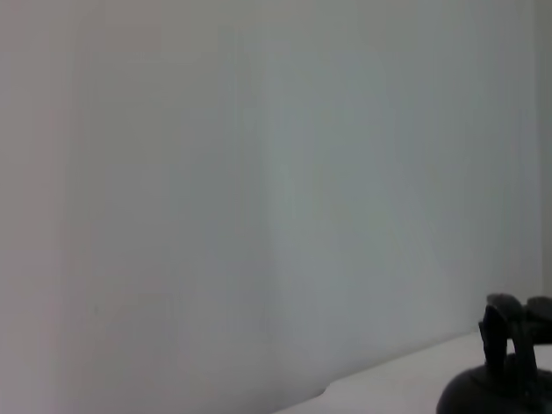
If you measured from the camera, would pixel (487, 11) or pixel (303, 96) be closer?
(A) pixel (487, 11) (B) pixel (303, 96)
B
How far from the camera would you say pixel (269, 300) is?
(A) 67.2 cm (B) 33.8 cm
A
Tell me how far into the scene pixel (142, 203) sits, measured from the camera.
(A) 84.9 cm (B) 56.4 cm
B
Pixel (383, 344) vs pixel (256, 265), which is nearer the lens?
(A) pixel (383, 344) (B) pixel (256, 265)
B
